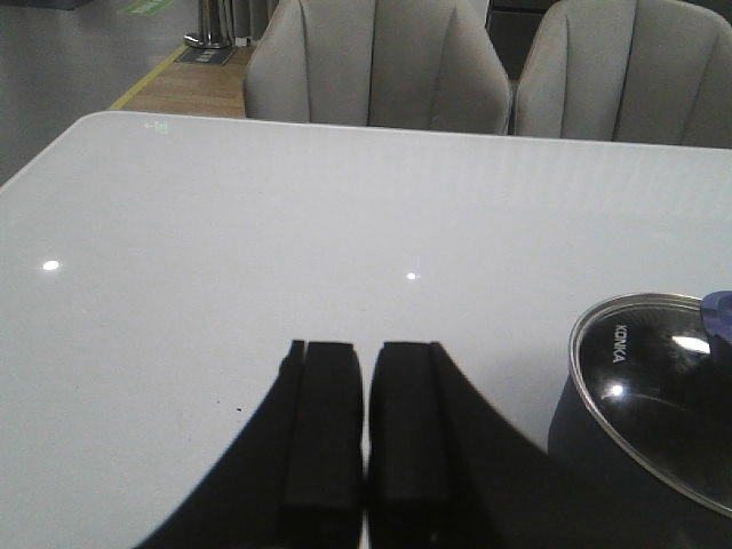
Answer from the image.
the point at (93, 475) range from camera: 35 centimetres
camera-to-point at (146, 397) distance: 40 centimetres
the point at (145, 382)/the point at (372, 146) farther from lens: the point at (372, 146)
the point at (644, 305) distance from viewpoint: 39 centimetres
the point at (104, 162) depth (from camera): 67 centimetres
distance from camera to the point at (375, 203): 66 centimetres
